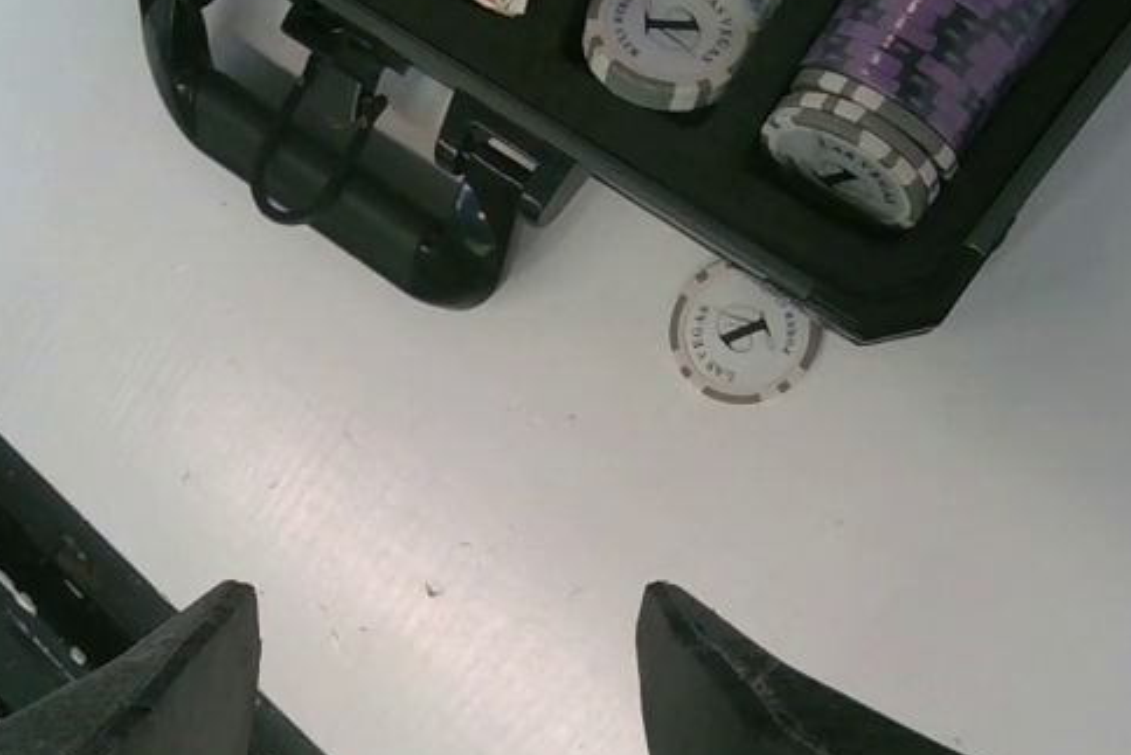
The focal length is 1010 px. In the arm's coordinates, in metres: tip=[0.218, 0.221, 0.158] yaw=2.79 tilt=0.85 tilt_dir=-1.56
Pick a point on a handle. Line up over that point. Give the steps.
Handle: at (433, 251)
Spot straight below the gripper: (646, 490)
Gap right in the picture ≈ -0.056 m
Gap up in the picture ≈ 0.067 m
Picture right, in the arm's axes = (cos(yaw), sin(yaw)) = (cos(2.79), sin(2.79)) = (-0.939, 0.344)
Picture up, in the arm's axes = (-sin(yaw), cos(yaw)) = (-0.344, -0.939)
Move = gap right × picture right + gap up × picture up = -0.056 × (-0.939, 0.344) + 0.067 × (-0.344, -0.939) = (0.030, -0.082) m
New position = tip + move = (0.218, 0.221) + (0.030, -0.082) = (0.248, 0.139) m
Length of the move = √(0.030² + (-0.082)²) = 0.087 m
Lined up to begin with (within 0.02 m)? 0.087 ≥ 0.02, so no
